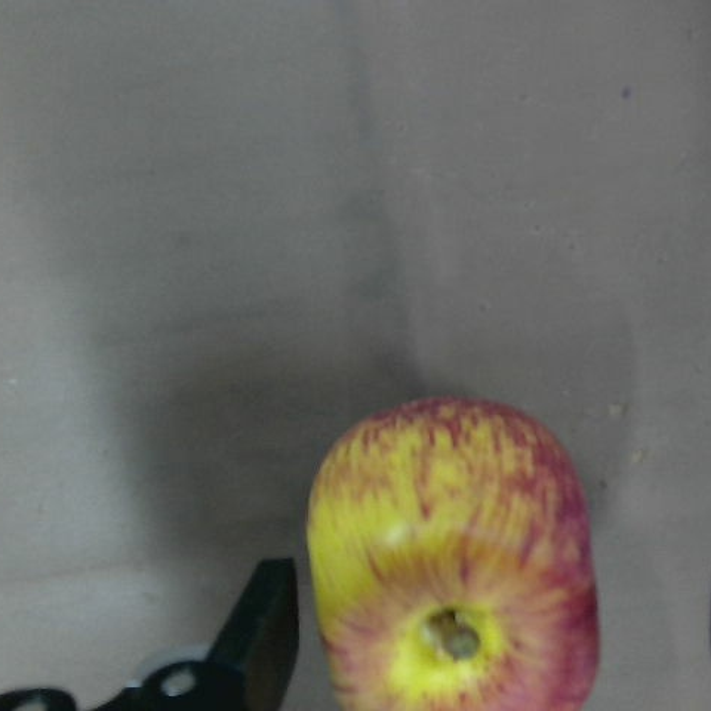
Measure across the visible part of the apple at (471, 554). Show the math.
Actual size ≈ 6.0 cm
Opposite edges: (310, 554), (590, 554)
Size in the image = 590 - 310 = 280 px
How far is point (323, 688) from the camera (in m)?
0.215
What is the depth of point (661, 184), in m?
0.183
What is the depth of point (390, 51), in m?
0.178
